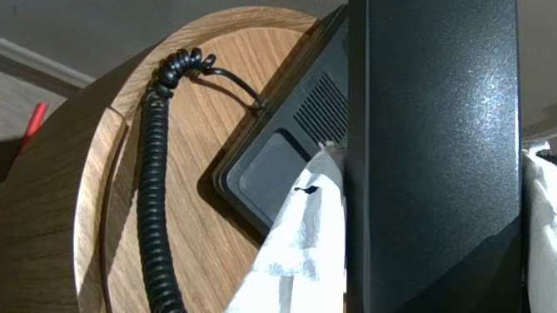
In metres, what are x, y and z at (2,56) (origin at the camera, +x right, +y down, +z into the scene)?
(-0.362, -0.132, 0.829)

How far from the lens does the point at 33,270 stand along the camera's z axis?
1.189 feet

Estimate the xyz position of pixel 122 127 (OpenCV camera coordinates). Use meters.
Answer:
(-0.094, -0.017, 0.367)

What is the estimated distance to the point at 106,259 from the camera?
0.339m

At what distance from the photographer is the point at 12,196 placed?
40.9 cm

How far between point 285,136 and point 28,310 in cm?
19.8

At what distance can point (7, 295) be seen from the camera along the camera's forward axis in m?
0.389

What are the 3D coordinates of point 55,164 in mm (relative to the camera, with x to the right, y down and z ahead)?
(-135, 6, 374)

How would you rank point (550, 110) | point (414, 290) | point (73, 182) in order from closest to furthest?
point (414, 290)
point (73, 182)
point (550, 110)

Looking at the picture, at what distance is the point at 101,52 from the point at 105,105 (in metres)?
0.419

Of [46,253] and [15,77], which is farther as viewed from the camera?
[15,77]

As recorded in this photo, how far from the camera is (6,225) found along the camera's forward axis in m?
0.403

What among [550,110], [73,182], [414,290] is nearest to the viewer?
[414,290]

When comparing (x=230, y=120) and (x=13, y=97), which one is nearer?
(x=230, y=120)

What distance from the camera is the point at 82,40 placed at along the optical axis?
738mm

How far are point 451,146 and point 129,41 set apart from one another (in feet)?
2.205

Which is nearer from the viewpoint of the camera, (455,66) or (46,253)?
(455,66)

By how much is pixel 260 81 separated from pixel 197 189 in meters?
0.101

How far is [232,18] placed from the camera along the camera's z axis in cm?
43.8

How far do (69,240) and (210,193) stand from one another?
9.3 cm

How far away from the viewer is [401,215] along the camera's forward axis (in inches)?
3.96

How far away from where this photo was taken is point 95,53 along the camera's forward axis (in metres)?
0.765

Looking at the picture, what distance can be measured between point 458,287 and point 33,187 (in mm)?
344
